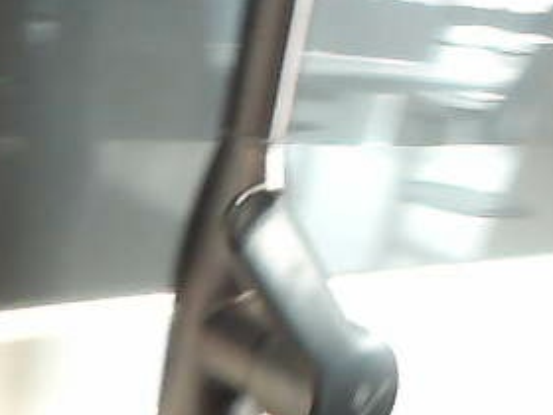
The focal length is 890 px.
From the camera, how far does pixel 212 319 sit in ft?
1.034

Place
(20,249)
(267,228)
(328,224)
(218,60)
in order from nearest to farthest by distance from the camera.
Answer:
(267,228), (20,249), (218,60), (328,224)

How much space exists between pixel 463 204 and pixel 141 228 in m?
0.244

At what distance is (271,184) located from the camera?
1.047ft

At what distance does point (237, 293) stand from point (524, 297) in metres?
0.346

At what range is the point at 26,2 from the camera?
0.348 metres

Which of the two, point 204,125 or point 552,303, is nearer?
point 204,125

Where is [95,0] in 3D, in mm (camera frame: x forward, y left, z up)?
(367, 73, 83)

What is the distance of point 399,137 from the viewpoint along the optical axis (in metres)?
0.518

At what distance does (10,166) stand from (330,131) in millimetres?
183

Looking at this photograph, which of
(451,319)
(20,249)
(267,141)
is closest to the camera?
(267,141)

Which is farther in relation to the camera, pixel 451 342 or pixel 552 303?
pixel 552 303

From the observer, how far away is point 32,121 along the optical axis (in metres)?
0.360

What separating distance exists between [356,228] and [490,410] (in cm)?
12.5

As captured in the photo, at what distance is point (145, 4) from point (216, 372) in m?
0.162

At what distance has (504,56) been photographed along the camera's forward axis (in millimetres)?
559

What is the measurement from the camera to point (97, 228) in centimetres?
39.3

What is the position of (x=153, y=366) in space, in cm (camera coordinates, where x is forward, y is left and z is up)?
(39.3, 5.5, -7.1)

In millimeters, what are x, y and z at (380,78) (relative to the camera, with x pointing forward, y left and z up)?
(494, -55, 69)

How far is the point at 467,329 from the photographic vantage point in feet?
1.878

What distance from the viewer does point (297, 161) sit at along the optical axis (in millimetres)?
469

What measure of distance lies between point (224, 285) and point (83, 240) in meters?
0.101

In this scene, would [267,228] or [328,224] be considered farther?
[328,224]
